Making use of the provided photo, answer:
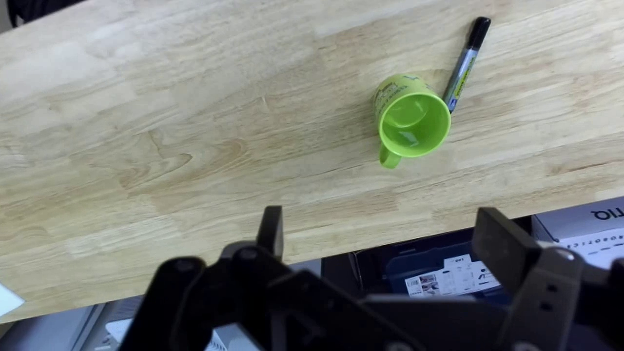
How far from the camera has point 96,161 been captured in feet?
1.951

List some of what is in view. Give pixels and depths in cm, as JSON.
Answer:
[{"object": "mug", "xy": [414, 122], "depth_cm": 52.2}, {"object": "marker", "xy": [466, 68], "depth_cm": 47.6}]

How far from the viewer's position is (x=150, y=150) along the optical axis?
0.579m

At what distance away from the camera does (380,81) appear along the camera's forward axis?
19.86 inches

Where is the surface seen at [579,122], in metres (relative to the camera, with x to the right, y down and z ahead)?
(0.386, -0.081, 0.520)

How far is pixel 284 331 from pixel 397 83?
41.7 cm

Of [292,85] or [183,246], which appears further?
[183,246]

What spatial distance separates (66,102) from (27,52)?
79 mm

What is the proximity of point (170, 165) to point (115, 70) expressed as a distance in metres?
0.161

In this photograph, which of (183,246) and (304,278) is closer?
(304,278)

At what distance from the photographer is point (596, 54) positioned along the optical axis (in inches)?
18.63

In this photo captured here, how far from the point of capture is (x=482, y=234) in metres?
0.154

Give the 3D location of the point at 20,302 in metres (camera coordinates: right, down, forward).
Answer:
(-0.641, 0.274, 0.783)

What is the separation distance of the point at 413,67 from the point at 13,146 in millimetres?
647

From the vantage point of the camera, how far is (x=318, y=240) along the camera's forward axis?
657mm

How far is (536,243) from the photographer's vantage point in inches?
5.02

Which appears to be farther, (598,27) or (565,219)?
(565,219)

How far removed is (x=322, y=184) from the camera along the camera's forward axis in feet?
1.949
